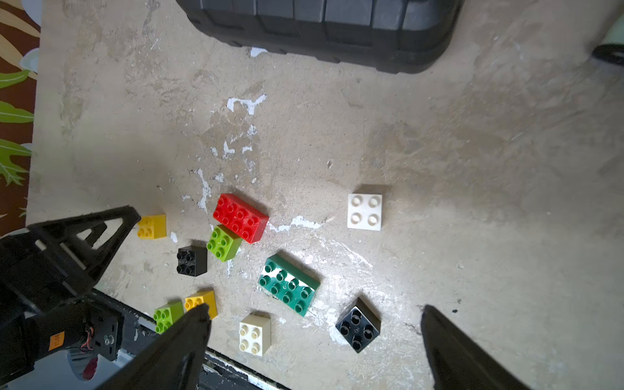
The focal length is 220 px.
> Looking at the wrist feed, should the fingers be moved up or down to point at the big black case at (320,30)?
up
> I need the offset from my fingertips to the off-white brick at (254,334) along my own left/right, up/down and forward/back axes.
left by 6.5 centimeters, then down by 16.0 centimeters, then forward by 9.6 centimeters
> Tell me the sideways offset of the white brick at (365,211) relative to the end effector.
right by 5.1 centimeters
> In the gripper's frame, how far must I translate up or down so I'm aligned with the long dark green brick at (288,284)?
down by 9.8 centimeters
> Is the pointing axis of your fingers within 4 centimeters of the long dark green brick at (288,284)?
no
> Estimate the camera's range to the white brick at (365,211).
21.1 centimeters
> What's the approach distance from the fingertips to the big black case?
15.9 centimeters
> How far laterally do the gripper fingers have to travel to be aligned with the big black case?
right by 0.7 centimeters
